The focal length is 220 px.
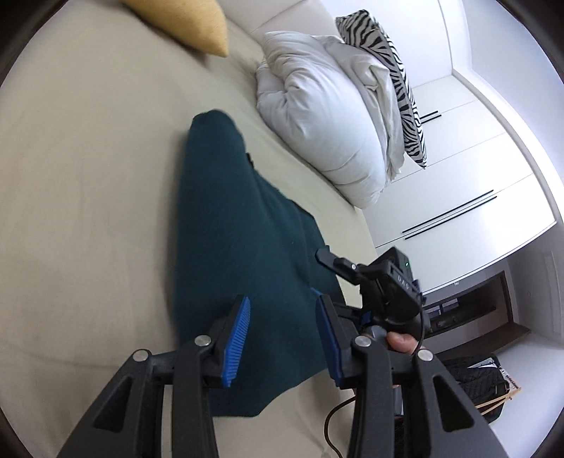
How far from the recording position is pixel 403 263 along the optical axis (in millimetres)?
297

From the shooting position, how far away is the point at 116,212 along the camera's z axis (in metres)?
0.120

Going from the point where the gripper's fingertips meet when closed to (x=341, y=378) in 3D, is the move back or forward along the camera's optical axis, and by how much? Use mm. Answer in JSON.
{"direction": "back", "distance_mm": 68}

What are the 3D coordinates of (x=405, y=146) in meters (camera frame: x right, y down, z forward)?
(0.424, -0.335, 0.606)

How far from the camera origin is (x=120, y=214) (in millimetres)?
122

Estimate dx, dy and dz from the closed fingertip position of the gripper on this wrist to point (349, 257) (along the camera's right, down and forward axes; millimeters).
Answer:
(176, 1, 427)

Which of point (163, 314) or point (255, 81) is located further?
point (255, 81)

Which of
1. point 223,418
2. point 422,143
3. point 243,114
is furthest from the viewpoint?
point 422,143

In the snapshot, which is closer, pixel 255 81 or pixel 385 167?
pixel 255 81

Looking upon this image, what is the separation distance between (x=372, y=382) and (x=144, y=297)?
0.137 m

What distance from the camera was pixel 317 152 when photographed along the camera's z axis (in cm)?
48.2

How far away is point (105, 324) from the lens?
8.9 cm

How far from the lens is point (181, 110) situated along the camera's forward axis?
214 millimetres

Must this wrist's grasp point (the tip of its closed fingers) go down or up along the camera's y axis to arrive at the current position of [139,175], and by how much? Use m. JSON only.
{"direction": "up", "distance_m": 0.091}

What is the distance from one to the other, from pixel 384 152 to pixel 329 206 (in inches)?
11.11

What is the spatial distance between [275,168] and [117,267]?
0.322 m

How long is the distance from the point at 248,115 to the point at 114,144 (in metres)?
0.324

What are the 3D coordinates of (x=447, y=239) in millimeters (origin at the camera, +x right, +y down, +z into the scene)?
(1258, -37, 1312)

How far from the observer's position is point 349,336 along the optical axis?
0.267 feet

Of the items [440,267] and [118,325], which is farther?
[440,267]

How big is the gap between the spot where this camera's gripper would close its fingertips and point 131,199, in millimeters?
134

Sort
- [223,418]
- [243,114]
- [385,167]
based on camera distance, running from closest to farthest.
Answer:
1. [223,418]
2. [243,114]
3. [385,167]

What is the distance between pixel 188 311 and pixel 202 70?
424 mm

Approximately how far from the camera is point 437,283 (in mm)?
1325

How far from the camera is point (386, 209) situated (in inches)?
63.34

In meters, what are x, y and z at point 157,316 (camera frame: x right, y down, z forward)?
(-0.084, 0.049, 0.123)

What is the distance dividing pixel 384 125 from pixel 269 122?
0.342 meters
